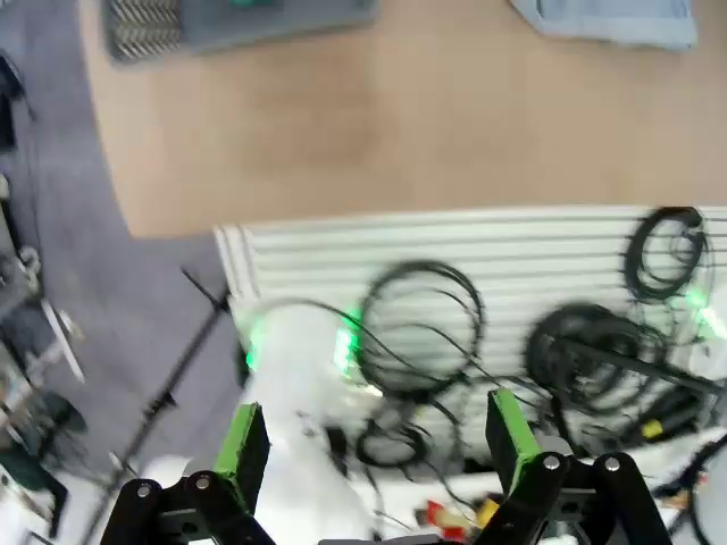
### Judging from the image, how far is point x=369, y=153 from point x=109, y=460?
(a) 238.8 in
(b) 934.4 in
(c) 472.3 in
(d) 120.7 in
d

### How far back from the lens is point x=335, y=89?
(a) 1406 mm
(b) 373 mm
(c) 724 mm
b

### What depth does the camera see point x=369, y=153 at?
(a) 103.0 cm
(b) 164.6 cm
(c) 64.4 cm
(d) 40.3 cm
d

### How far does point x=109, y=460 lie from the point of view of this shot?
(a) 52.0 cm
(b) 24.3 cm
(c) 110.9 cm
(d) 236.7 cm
d

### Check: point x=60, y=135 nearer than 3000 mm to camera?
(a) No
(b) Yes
b

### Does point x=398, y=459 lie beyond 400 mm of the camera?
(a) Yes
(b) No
a

